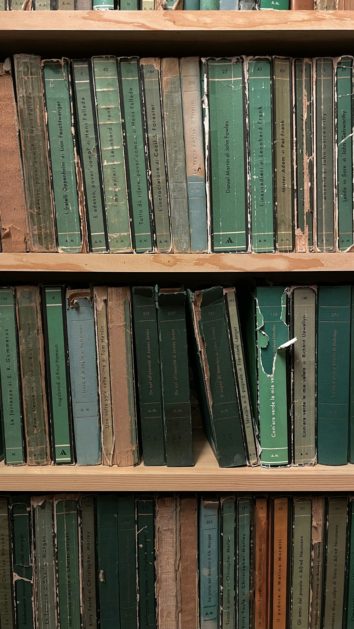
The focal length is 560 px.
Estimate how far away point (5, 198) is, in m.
0.562
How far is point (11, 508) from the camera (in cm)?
58.9
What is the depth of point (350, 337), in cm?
57.4
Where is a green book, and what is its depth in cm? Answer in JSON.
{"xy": [34, 153], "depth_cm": 55.2}
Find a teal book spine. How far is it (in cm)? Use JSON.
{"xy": [135, 155], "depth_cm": 55.6}
